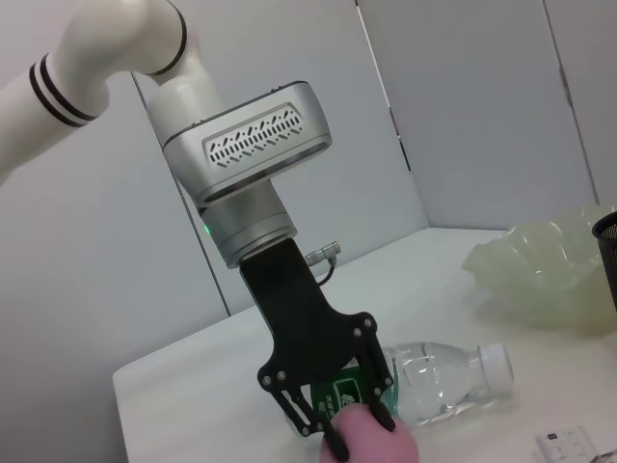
Q1. Give the depth of point (362, 264) relative to the camera.
A1. 100.4 centimeters.

Q2. Distance of point (241, 258) from the lens?
A2. 39.9 centimeters.

Q3. Taking depth into account, what's the distance between point (326, 102) and point (597, 236)?
A3. 65.9 centimeters.

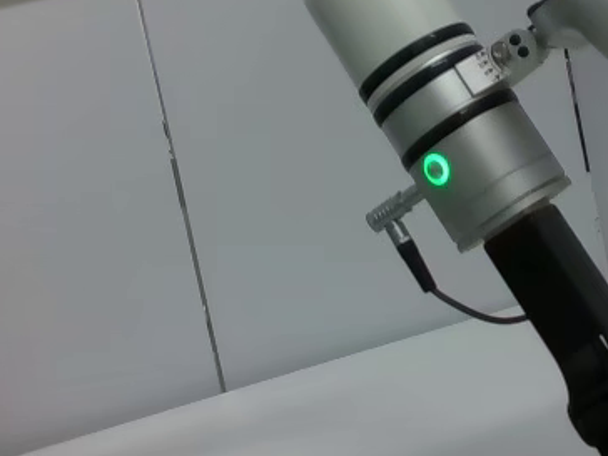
Q4. Give the depth of point (124, 52) relative to the camera.
A4. 89.1 centimeters.

Q5. Distance of point (224, 10) from the lens?
A5. 90.6 centimeters.

Q6. Taking depth into account, what's the distance between point (129, 296) and point (316, 62)?
A6. 26.8 centimeters.

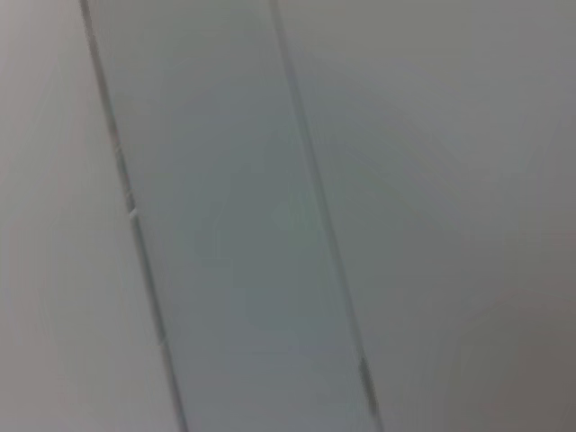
Q7. Give the depth of point (427, 141) relative to the camera.
A7. 39.1 centimeters.

Q8. Distance of point (187, 51) from the lens?
A8. 60.7 centimeters.

Q9. Taking depth into account, what's the distance between point (217, 336) and point (187, 51)?
A9. 33.3 centimeters.

